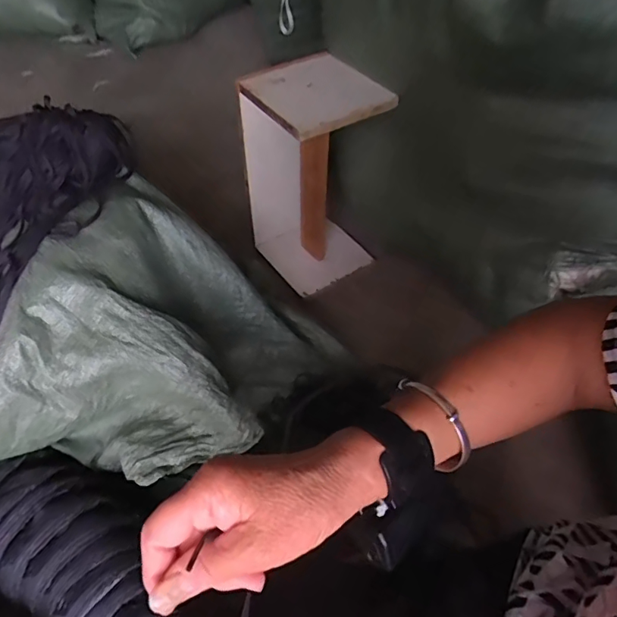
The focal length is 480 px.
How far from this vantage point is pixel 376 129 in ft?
3.155

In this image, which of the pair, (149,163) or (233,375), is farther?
(149,163)

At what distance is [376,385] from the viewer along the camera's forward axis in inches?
35.46

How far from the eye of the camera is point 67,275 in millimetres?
618

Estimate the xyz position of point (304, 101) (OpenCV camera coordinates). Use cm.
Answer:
(-0.7, -36.0, 83.3)

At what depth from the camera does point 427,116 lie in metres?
0.846

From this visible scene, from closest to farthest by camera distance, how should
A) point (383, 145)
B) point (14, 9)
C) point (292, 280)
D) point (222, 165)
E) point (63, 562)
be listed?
point (63, 562), point (383, 145), point (292, 280), point (222, 165), point (14, 9)

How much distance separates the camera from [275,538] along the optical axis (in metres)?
0.248

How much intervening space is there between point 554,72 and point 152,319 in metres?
0.611

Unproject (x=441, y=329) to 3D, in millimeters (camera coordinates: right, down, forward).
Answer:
(272, 43, 977)

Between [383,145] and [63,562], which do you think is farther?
[383,145]

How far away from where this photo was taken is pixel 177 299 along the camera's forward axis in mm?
761

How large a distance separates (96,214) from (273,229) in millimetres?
452

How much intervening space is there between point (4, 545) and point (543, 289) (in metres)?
0.919

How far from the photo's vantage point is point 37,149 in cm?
65.6

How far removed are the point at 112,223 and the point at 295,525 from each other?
558 mm

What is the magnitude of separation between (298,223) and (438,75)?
42.2 centimetres

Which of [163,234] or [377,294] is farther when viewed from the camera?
[377,294]

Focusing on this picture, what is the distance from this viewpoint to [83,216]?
26.80 inches

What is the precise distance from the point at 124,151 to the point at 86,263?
0.219 metres

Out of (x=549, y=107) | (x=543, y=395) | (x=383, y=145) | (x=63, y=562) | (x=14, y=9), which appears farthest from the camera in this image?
(x=14, y=9)

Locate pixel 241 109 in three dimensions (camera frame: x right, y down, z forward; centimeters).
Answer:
(-12.3, -36.4, 87.3)

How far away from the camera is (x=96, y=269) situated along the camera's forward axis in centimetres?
64.8
